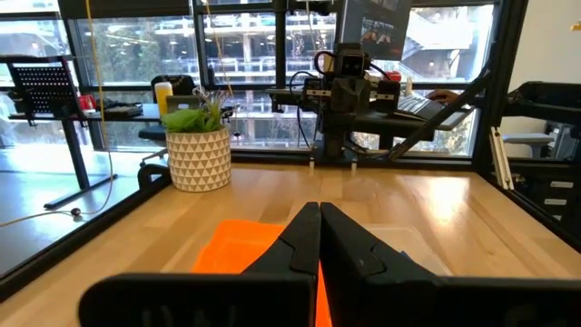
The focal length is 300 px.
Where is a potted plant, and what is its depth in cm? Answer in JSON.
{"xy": [196, 134], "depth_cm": 58.4}
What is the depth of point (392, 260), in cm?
6.4
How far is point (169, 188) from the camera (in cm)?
65.1
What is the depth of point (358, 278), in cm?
6.1
